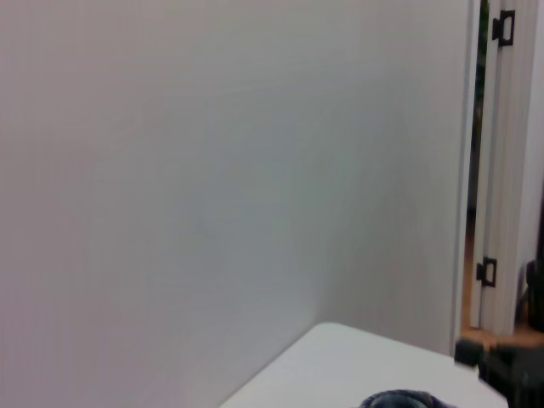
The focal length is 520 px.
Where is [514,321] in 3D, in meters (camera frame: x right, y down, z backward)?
(0.973, 0.452, -2.048)

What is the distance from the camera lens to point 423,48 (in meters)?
0.928

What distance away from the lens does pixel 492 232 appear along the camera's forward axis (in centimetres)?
196.1

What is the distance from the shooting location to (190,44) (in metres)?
0.475

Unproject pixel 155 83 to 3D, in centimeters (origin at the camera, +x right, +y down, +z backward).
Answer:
(-9.6, -10.6, -44.8)

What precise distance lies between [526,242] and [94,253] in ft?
6.504

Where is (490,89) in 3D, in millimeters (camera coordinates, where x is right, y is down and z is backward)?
(800, -417, -1862)

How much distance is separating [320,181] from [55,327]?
1.313 feet

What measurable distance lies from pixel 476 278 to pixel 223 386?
1689 millimetres

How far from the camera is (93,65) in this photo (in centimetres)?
39.7

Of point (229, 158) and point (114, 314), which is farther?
point (229, 158)

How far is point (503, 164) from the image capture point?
189.0 cm

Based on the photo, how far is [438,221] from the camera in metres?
1.129

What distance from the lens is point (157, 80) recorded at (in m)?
0.449

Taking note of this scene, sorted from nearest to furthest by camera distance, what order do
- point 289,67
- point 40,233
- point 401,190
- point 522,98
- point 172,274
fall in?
point 40,233, point 172,274, point 289,67, point 401,190, point 522,98

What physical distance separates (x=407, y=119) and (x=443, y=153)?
8.76 inches

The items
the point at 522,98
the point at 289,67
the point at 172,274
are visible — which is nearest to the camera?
the point at 172,274

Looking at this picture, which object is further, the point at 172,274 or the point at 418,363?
the point at 418,363

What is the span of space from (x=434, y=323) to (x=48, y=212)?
1031 mm

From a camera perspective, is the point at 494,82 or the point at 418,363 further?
the point at 494,82

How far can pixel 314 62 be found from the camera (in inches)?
25.44

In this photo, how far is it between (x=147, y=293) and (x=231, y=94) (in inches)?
8.43

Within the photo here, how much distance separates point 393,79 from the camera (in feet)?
2.763
